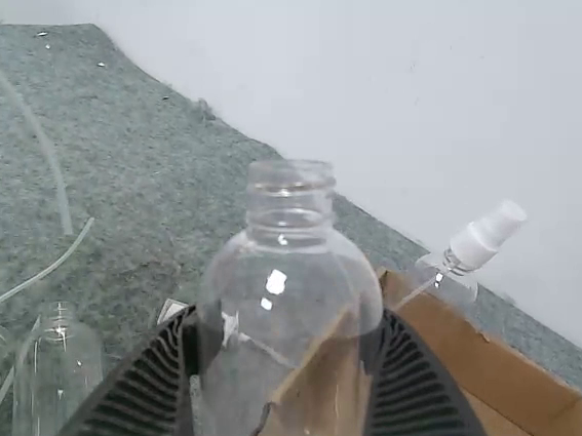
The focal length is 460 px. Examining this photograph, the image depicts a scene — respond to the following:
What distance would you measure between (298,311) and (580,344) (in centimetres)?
41.7

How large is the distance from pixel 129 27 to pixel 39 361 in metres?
0.483

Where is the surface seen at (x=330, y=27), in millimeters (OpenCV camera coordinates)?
(38, -188, 458)

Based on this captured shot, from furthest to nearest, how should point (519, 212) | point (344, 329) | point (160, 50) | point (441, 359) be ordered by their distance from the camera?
point (160, 50) > point (441, 359) > point (519, 212) > point (344, 329)

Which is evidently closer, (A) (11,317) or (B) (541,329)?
(A) (11,317)

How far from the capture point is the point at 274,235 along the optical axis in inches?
4.48

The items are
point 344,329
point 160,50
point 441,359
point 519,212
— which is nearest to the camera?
point 344,329

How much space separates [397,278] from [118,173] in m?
0.255

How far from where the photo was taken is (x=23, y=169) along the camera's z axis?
0.378 meters

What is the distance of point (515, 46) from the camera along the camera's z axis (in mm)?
378

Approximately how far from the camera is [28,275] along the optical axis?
299 mm

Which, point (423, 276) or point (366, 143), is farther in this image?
point (366, 143)

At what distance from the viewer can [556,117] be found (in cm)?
37.8

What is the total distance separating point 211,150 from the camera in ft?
1.602

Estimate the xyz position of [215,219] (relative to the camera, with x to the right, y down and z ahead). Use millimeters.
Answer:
(-65, 1, 398)

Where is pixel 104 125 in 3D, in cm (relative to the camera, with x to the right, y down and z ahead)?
(-18.6, -9.2, 46.7)

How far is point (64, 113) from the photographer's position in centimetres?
46.3

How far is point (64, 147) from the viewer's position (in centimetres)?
41.8

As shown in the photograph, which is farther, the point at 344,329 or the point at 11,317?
the point at 11,317

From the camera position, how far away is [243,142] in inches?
20.51

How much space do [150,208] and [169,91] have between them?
241 millimetres

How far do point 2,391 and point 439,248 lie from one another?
0.381 metres

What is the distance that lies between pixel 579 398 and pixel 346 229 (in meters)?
0.228
